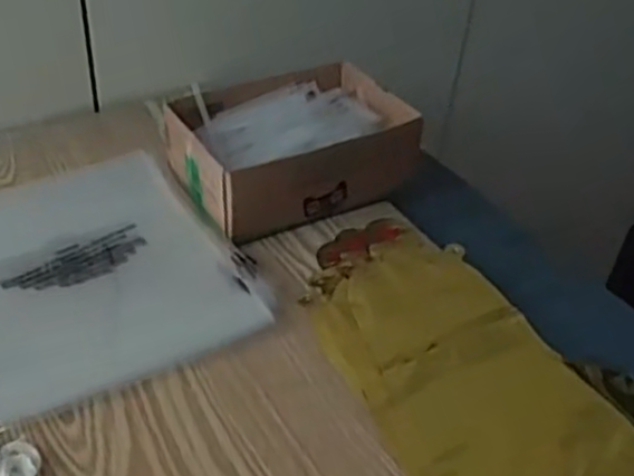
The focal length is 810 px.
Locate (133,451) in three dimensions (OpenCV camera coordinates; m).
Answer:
(-0.114, 0.133, 0.488)

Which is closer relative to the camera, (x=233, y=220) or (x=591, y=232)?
(x=233, y=220)

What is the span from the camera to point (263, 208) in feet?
2.10

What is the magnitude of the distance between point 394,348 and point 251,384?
4.06 inches

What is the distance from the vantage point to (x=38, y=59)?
0.77 meters

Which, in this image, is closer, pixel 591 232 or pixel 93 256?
pixel 93 256

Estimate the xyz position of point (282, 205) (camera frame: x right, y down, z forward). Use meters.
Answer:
(-0.028, -0.025, 0.654)

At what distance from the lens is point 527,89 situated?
144.5cm

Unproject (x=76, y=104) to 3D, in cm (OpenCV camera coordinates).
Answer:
(-24.0, -13.2, 79.8)

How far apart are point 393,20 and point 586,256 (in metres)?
0.70

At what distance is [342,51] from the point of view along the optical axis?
103.4 centimetres

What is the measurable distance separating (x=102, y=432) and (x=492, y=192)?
1.16m

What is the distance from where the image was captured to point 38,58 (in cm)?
77.1

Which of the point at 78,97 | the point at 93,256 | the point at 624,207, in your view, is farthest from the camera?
the point at 624,207

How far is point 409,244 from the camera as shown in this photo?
0.66 meters

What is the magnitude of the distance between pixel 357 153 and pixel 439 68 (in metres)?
0.39

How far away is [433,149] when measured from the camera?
1.13m

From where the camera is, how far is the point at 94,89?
0.81 metres

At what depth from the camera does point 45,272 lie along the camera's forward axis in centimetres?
60.0

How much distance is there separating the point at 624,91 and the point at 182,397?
107.8 centimetres

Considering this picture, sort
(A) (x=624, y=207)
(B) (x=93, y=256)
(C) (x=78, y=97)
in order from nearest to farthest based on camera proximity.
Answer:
(B) (x=93, y=256) → (C) (x=78, y=97) → (A) (x=624, y=207)

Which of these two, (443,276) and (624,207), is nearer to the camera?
(443,276)

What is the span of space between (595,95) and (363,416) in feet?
3.36
